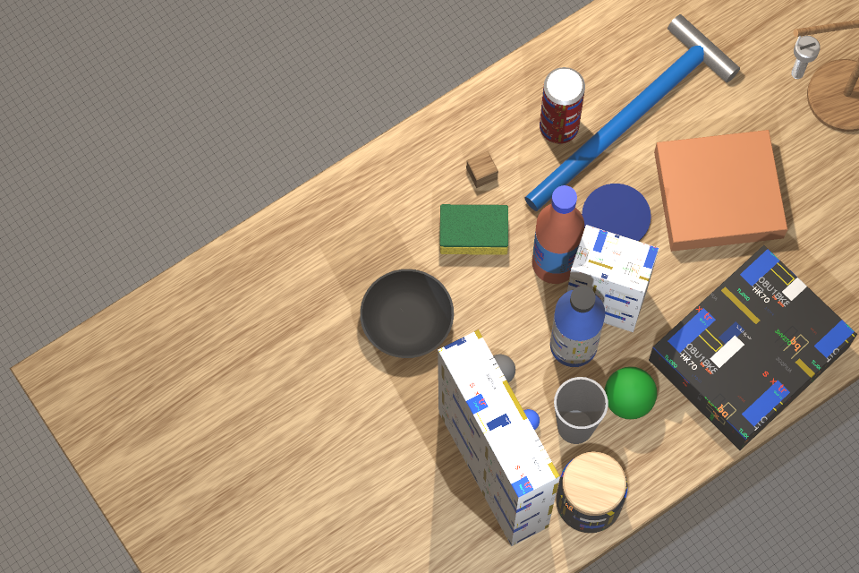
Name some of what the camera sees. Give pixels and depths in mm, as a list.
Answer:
- bottle [577, 327]: 2450 mm
- box [496, 438]: 2276 mm

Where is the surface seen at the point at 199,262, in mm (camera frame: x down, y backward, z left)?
(-31, -2635, 302)

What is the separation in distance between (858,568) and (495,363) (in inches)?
51.80

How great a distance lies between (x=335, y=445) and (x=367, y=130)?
1203 mm

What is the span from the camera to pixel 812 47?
2459 mm

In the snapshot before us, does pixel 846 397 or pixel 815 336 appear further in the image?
pixel 846 397

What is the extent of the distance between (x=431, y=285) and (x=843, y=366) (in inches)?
21.21

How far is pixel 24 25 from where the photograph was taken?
372.9 centimetres

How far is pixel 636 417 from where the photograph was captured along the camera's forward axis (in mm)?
2526

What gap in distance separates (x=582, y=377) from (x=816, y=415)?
1121 mm

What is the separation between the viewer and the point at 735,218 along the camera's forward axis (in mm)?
2611

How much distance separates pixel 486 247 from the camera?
2610 millimetres

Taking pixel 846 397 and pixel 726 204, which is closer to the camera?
pixel 726 204

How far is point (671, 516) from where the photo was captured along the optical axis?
134.50 inches

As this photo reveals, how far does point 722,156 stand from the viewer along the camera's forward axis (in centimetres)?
264.0

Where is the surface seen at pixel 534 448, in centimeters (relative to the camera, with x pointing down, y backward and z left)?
(18.2, -227.2, -11.9)

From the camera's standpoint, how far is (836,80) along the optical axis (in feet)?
8.851
